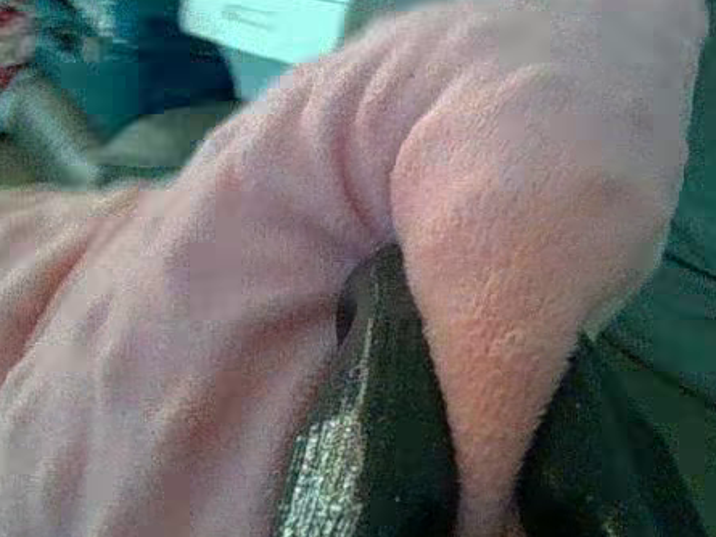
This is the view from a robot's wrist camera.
Q1. How far does the spot at pixel (663, 465) sit from the spot at pixel (142, 386)?
(A) 0.135 m (B) 0.074 m
A1. B

Q2. Check whether the distance from the camera to the spot at pixel (140, 285) exceeds 0.2 m.
(A) Yes (B) No
A2. B

Q3. If you measured straight from the spot at pixel (140, 285) to the spot at pixel (272, 385) with a ruler, what would you get?
A3. 0.028 m

Q4. How far from the camera would you say the spot at pixel (272, 385) is?
(A) 0.050 m (B) 0.100 m (C) 0.025 m (D) 0.203 m
A4. B

